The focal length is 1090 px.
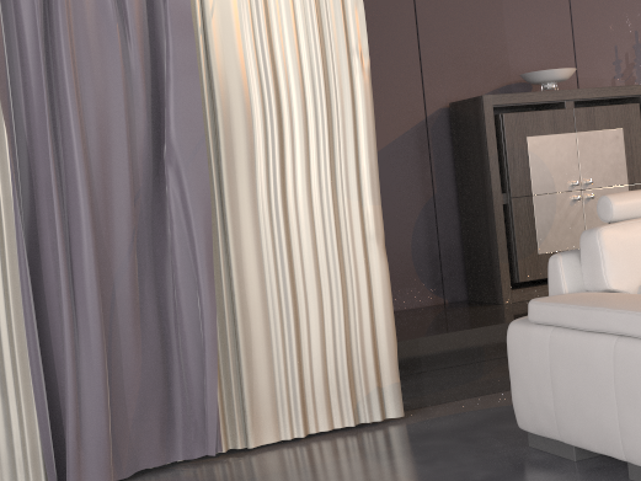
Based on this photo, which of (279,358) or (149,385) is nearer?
(149,385)

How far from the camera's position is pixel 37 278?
12.7ft

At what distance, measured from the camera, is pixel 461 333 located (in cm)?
477

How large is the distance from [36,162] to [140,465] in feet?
3.81

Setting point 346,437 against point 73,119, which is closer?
point 73,119

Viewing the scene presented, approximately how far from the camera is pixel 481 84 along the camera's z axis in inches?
234

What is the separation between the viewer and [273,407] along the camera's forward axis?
169 inches

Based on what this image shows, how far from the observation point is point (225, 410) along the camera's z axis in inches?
167

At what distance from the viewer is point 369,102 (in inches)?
175

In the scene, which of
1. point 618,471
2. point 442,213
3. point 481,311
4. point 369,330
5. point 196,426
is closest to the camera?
point 618,471

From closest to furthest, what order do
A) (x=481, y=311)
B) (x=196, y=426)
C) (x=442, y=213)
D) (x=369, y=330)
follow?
(x=196, y=426) → (x=369, y=330) → (x=481, y=311) → (x=442, y=213)

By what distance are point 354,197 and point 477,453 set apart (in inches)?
45.8

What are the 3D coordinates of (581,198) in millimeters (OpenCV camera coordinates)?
(1381, -221, 5698)

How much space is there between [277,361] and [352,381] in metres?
0.34

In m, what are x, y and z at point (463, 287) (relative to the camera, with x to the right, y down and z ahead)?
(0.78, 0.25, 5.91)

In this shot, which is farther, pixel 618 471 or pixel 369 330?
pixel 369 330

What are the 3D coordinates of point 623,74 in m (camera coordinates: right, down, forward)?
(1.78, -0.98, 6.29)

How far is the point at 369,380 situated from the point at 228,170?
3.39 feet

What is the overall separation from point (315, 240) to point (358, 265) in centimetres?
21

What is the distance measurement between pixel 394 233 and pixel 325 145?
1.49 meters

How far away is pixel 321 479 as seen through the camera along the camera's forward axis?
3727mm

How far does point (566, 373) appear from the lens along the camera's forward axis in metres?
3.49

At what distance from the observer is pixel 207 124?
4182 millimetres
